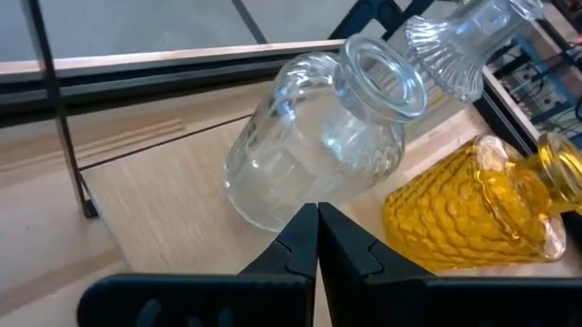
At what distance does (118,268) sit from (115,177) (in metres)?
0.057

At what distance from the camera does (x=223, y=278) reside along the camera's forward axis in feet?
0.116

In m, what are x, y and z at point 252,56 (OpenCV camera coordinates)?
(-0.036, -0.098, 0.262)

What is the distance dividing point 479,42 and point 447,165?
0.067m

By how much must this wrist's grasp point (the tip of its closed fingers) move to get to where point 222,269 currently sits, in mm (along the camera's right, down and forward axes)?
(-44, 30, 30)

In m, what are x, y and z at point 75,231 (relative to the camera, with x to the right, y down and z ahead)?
(-0.117, 0.035, 0.157)

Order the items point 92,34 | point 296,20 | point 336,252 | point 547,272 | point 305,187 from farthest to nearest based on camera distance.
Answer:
point 296,20
point 92,34
point 547,272
point 305,187
point 336,252

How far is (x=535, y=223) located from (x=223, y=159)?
0.161 meters

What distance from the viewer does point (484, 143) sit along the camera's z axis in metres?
0.161

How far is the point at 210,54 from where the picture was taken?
9.38 inches

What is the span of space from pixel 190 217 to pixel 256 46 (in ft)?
0.688

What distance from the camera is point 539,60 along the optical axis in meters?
1.143

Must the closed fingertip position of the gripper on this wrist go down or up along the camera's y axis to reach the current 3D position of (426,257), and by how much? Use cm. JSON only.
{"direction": "down", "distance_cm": 3.8}

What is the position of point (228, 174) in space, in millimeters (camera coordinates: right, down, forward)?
(-32, 4, 147)

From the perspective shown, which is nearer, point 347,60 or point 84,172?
point 347,60

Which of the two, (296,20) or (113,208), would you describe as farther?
(296,20)

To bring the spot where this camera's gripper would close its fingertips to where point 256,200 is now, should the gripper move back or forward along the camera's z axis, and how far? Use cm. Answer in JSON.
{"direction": "forward", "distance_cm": 3.0}

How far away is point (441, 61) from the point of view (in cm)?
14.9

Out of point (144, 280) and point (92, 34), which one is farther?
point (92, 34)

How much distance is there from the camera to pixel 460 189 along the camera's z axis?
0.155 meters

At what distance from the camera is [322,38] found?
200.9 centimetres

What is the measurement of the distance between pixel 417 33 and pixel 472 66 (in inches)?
1.32

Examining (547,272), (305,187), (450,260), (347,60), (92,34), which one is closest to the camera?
(347,60)

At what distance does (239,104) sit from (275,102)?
0.460ft

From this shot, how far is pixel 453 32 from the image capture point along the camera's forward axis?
5.82 inches

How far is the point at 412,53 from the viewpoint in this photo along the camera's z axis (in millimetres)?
151

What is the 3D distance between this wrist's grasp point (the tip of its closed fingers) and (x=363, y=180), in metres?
0.028
